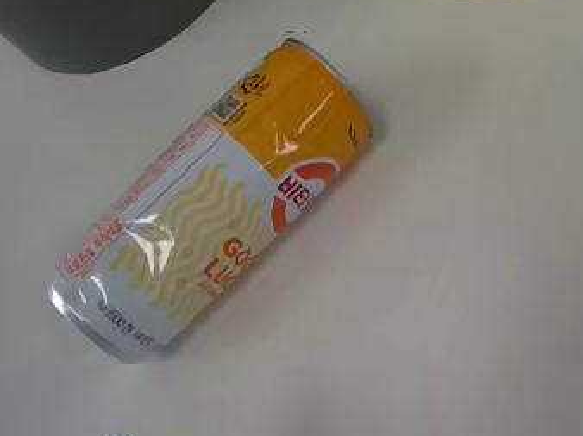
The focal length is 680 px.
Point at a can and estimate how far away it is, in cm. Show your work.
Position in the image: (261, 155)
Edges: (85, 329), (339, 76)
Span in the image = sqrt((339 - 85)^2 + (329 - 76)^2) = 359 px
True span ≈ 12.9 cm
Depth = focal length * true span / span in the image = 680 * 12.9 / 359 = 24.4 cm
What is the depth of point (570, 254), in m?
0.243
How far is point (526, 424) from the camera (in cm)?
22.0
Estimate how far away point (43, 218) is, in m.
0.334
